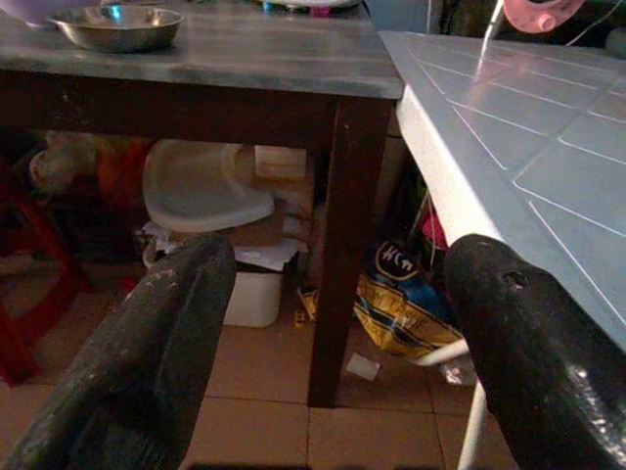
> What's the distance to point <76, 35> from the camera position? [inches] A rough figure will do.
16 in
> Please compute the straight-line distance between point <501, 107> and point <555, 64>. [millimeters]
262 mm
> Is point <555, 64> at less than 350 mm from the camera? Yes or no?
no
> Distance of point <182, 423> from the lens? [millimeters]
69 mm
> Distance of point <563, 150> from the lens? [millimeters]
300 mm
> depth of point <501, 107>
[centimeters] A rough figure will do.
38 cm
